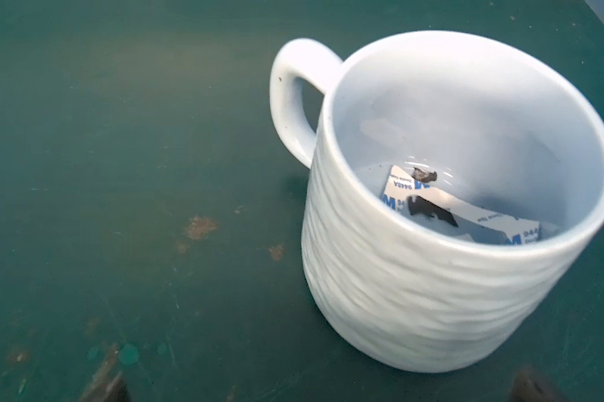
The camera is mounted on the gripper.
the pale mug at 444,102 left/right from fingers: 6.1 cm right
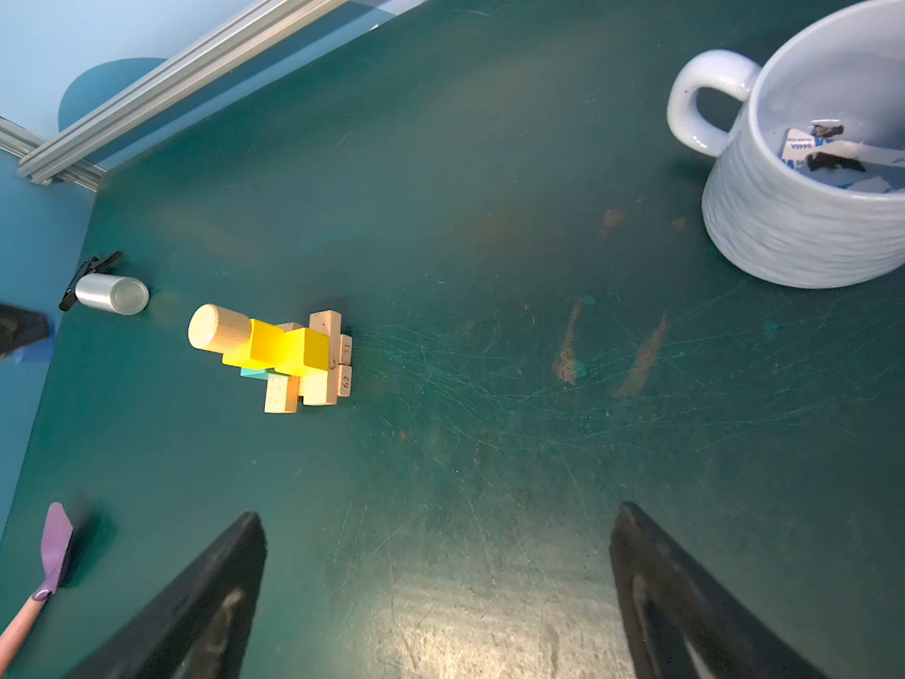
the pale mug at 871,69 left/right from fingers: 21.9 cm right
